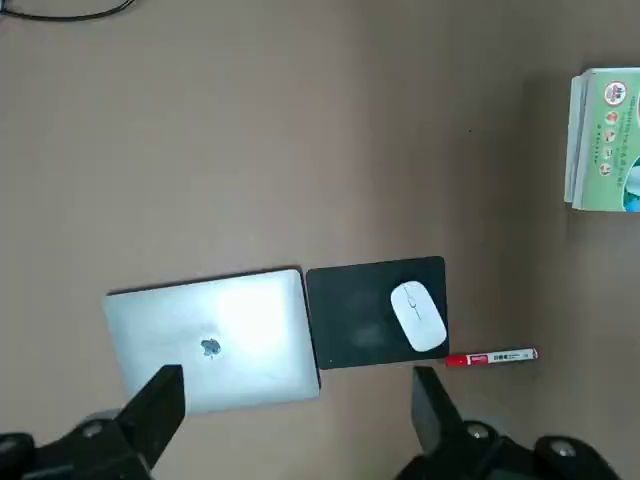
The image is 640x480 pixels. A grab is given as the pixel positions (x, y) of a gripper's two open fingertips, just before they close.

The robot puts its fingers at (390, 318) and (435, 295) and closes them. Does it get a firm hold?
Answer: Yes

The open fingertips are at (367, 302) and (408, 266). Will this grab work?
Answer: No

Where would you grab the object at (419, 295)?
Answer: [[393, 324], [439, 302]]

